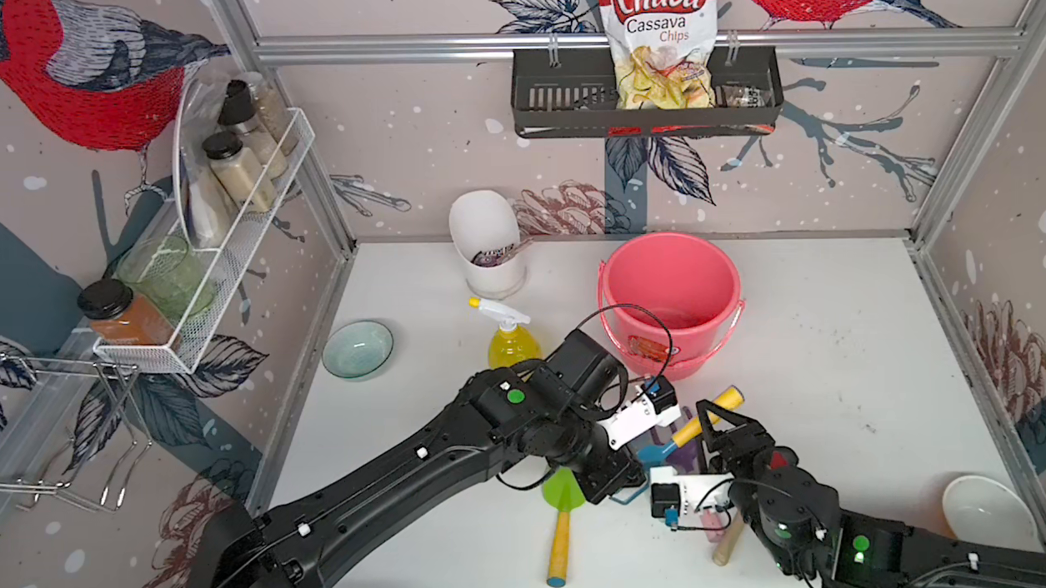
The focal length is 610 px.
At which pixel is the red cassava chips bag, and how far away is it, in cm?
(661, 22), 83.5 cm
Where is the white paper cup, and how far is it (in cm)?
(482, 221), 108.1 cm
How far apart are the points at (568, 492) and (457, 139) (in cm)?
65.1
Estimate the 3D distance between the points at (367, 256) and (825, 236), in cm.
94.4
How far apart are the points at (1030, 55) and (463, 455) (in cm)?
103.2
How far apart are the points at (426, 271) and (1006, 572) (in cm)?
101.1
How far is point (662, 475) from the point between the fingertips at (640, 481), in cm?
7.2
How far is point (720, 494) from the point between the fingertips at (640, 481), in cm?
10.2
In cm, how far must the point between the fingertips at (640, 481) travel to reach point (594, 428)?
13.2
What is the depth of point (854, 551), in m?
0.581
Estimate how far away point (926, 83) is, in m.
1.055
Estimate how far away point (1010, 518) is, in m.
0.836
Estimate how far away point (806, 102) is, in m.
1.076
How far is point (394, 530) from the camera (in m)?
0.470
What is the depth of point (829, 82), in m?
1.048
